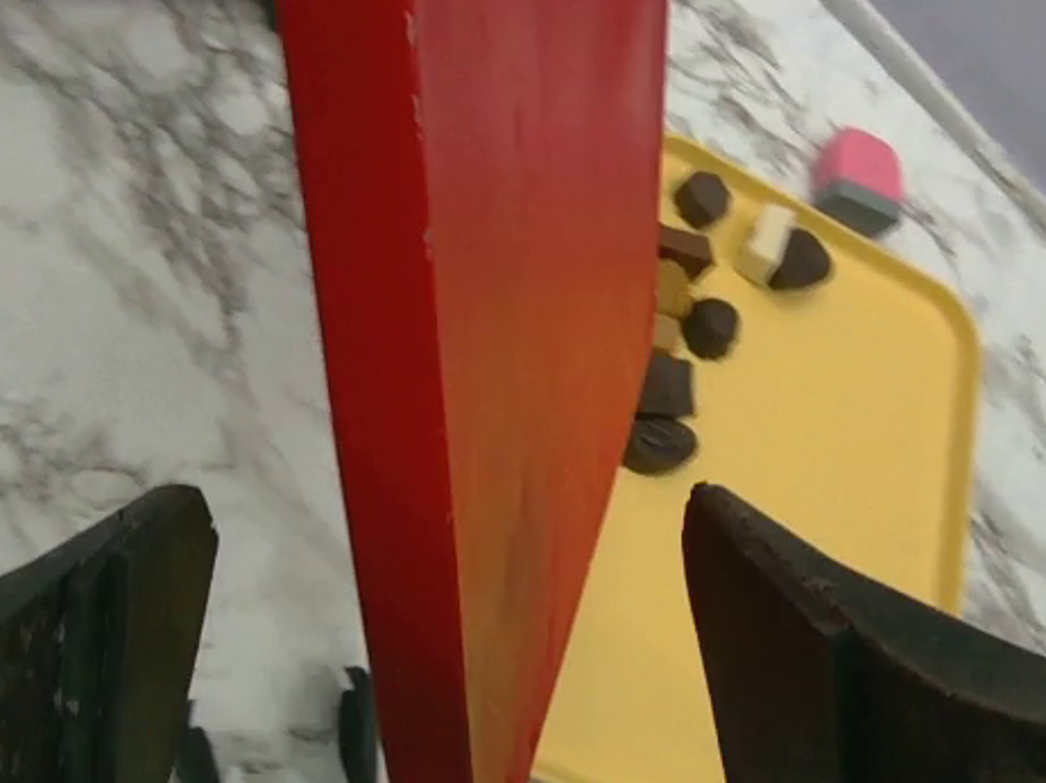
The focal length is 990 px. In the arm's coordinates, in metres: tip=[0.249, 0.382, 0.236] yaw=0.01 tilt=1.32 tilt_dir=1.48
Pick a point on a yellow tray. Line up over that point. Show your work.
Yellow tray: at (836, 397)
Where the gripper would land: (444, 506)
Error right in the picture ≈ 0.270 m
Error up in the picture ≈ 0.144 m
Picture right, in the arm's axes = (cos(yaw), sin(yaw)) = (cos(0.01), sin(0.01)) = (1.000, 0.010)
Picture up, in the arm's axes = (-sin(yaw), cos(yaw)) = (-0.010, 1.000)
Move = error right × picture right + error up × picture up = 0.270 × (1.000, 0.010) + 0.144 × (-0.010, 1.000) = (0.269, 0.147) m
Target = tip + move = (0.249, 0.382) + (0.269, 0.147) = (0.518, 0.529) m
Length of the move = √(0.269² + 0.147²) = 0.307 m
Lined up already (within 0.02 m)? 0.307 ≥ 0.02, so no
